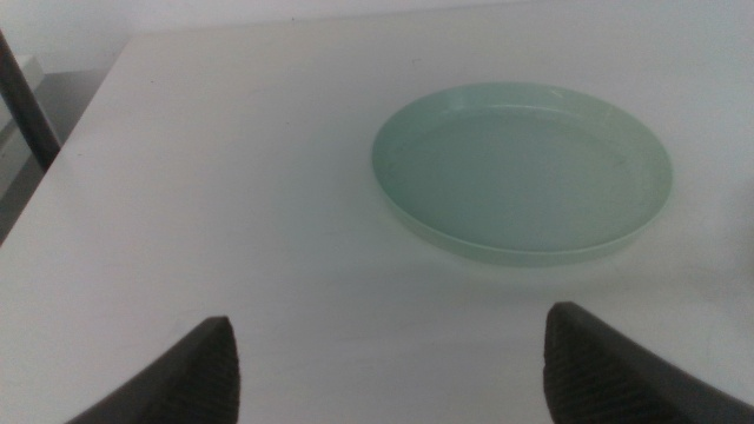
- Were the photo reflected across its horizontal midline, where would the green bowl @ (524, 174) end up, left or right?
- Right.
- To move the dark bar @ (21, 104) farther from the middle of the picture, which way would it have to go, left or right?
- Left.
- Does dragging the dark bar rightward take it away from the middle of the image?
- No.
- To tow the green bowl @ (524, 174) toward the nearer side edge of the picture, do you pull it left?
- No.
